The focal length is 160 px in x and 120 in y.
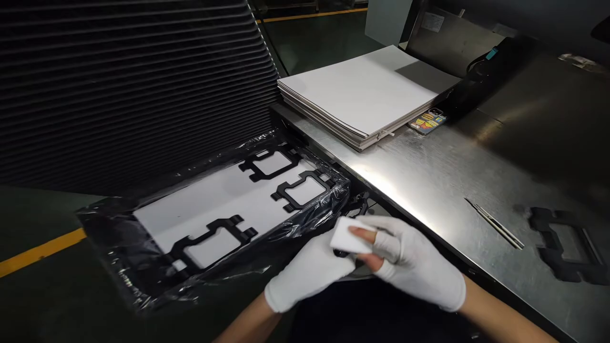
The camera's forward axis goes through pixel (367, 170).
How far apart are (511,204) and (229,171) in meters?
0.865

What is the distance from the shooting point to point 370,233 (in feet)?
0.675

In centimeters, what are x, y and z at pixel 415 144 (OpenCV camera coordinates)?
(13.9, -10.1, 45.2)

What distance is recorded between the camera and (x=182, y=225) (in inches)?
17.81

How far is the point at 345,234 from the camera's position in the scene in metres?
0.208

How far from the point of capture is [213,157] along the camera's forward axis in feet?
1.567

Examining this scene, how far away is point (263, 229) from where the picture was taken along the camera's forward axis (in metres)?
0.469

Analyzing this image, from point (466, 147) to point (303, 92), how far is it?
0.509 metres

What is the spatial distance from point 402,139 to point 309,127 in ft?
0.876

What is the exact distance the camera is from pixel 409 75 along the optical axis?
29.49 inches

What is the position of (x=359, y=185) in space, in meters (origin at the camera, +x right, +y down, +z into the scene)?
(-0.026, 0.068, 0.518)

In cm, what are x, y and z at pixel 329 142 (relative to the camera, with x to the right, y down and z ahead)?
(-10.3, -10.1, 41.9)

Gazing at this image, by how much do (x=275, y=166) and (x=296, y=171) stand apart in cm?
8.0

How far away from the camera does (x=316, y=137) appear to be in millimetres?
418

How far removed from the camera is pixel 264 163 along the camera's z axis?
0.559 meters

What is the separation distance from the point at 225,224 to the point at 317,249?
1.333ft

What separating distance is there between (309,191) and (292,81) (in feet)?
1.361

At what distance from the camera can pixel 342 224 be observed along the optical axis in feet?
0.713
